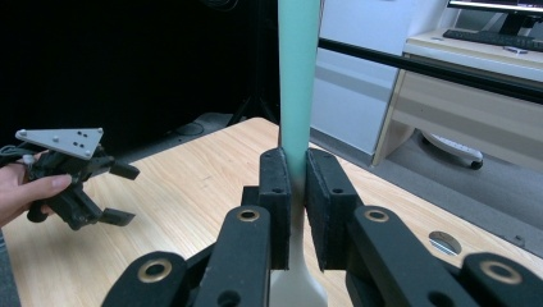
The direct distance between the handle at (299, 83) and point (337, 262) works out to 0.2 feet.
The direct distance between point (252, 65) and point (382, 159) works out to 3.3 feet.
The direct distance between point (324, 62) and point (464, 151) works out to 3.5 feet.
The direct distance between point (424, 138) and point (238, 182) works out to 6.4 feet.
Checking the handle at (299, 83) against point (324, 62), the one with less depth is the handle at (299, 83).
The camera's distance to point (252, 65) comes out to 5.7 feet.
Point (382, 159) appears at a camera distance of 5.9 feet.
